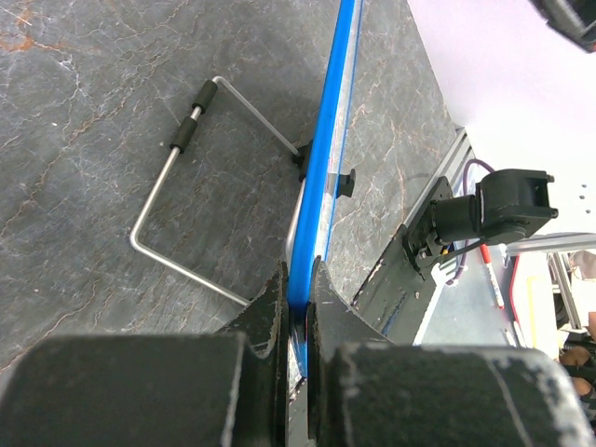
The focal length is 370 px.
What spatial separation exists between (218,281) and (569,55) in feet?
2.192

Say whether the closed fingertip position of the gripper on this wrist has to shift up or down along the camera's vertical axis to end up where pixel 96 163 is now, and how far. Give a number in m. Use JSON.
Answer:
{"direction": "up", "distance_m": 0.056}

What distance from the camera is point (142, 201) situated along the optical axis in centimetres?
23.4

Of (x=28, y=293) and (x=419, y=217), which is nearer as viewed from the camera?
(x=28, y=293)

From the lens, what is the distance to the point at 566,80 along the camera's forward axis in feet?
2.002

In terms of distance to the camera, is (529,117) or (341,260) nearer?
(341,260)

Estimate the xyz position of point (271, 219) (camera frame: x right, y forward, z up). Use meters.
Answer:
(-0.028, 0.314, 0.004)

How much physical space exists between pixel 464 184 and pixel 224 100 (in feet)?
1.779

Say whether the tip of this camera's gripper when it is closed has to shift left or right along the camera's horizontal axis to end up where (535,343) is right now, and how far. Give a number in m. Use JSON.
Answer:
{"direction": "right", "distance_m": 0.024}

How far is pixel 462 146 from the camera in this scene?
0.724m

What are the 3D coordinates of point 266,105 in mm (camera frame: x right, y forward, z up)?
(-34, 333, 108)

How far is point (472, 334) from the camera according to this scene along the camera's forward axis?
1.965 ft

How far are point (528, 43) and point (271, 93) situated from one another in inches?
20.35

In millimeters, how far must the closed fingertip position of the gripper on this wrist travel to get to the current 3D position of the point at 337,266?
225

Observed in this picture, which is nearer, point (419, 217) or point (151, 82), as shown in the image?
point (151, 82)

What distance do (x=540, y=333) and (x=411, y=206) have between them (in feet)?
1.934

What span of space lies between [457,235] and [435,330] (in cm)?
13.5

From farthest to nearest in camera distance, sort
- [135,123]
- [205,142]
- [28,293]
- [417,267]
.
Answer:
[417,267], [205,142], [135,123], [28,293]

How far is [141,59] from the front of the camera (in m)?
0.249

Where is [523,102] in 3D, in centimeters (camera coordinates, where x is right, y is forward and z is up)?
(40.4, 66.4, 22.3)

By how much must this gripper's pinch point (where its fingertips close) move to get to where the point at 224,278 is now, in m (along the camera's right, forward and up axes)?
(-0.056, 0.121, -0.021)

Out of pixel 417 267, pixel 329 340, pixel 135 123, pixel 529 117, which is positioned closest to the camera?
pixel 329 340

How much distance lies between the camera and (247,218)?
295 mm

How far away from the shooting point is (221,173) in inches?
11.14

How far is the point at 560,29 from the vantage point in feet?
0.724

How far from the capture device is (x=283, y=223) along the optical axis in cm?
32.4

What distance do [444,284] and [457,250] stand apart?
54 mm
